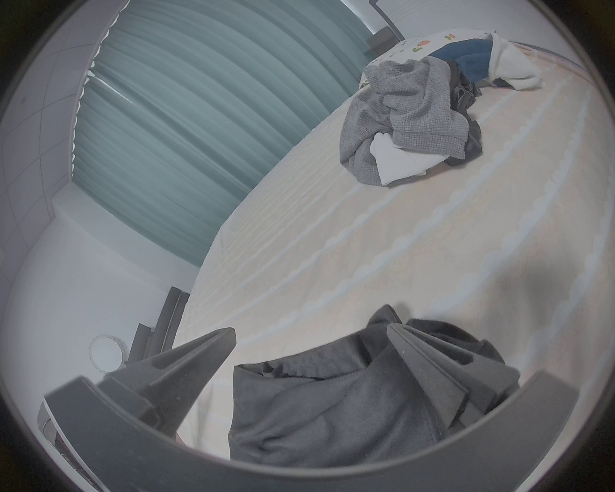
Q: How far is the spot at pixel 347,271 from where the picture was taken? I need it in cm. No need to be exact. Format: JSON
A: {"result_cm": 20}
Q: How far is the spot at pixel 307,218 from where the picture was taken? I need it in cm. No need to be exact. Format: JSON
A: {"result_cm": 34}
Q: How far is the spot at pixel 439,137 from where the picture was taken? I need it in cm. No need to be exact. Format: JSON
A: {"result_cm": 13}
